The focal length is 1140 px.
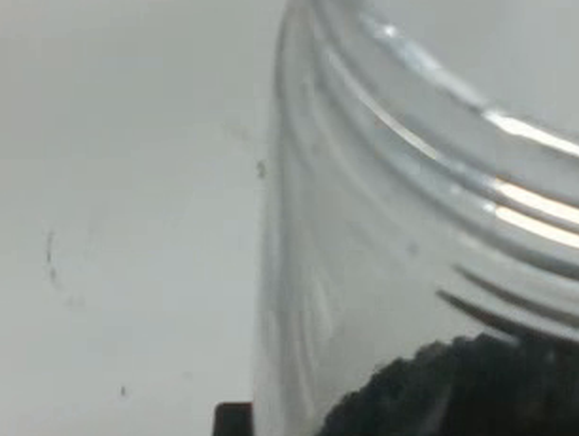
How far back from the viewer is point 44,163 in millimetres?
611

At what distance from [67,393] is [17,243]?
10.0cm

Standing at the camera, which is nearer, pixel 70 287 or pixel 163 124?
pixel 70 287

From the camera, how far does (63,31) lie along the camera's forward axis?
0.681 meters

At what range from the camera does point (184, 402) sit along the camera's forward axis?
0.498 meters

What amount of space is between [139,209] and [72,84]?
112 millimetres

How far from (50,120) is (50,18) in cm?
9.0

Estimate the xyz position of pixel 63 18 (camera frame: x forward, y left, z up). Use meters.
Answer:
(0.689, 0.137, 0.121)

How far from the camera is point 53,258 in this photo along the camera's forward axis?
565 mm

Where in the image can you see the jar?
(545,232)

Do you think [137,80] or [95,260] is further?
[137,80]

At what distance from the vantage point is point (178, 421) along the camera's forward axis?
1.613ft

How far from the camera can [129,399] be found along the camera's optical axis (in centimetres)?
50.4

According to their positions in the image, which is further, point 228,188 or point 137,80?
point 137,80

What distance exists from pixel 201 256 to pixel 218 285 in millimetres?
20

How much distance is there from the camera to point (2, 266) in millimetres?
568

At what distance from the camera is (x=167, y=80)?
2.091 ft

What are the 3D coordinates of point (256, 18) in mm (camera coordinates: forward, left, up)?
(659, 19, 114)
